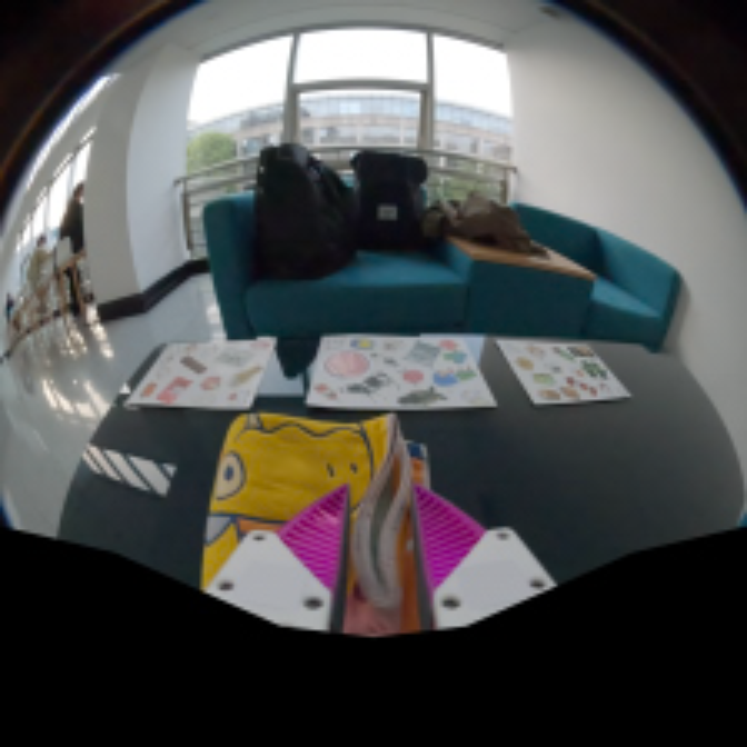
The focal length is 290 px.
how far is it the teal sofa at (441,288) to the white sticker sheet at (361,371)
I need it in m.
Around 0.47 m, point to point.
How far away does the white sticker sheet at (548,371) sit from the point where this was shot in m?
0.36 m from the camera.
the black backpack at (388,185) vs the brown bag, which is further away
My answer is the black backpack.
